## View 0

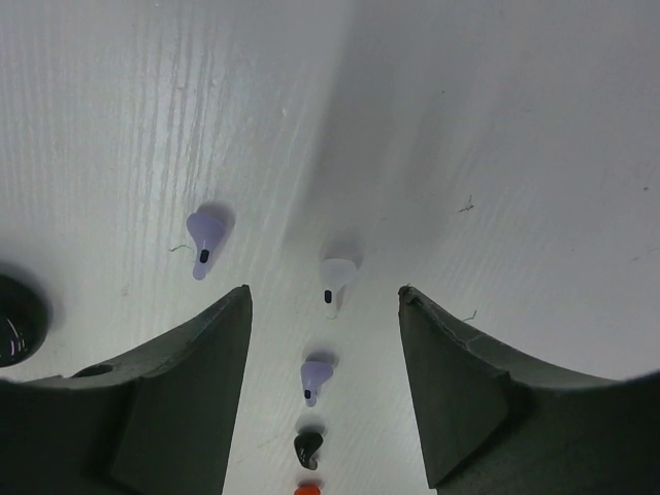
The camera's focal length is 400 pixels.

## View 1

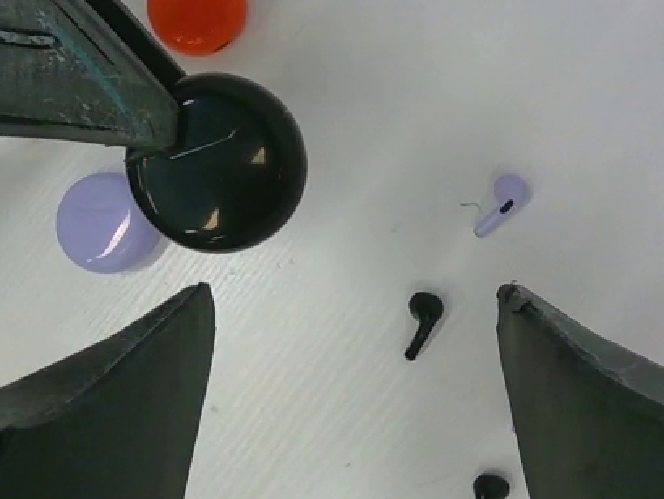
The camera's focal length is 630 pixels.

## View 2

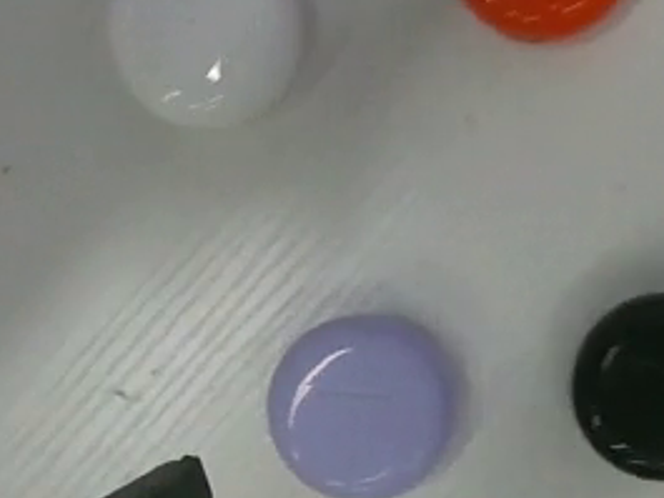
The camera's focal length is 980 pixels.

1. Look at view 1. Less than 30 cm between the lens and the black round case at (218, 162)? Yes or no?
Yes
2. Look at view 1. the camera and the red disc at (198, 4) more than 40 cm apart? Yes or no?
No
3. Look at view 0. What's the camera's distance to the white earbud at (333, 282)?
About 18 cm from the camera.
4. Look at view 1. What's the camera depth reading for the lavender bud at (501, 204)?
About 29 cm.
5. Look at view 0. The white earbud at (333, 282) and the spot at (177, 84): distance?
About 10 cm, straight-line.
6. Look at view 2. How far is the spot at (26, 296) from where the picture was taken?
Estimated at 29 cm.
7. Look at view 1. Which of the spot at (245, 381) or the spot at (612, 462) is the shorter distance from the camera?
The spot at (612, 462) is nearer the lens.
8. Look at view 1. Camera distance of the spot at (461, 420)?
Roughly 30 cm.
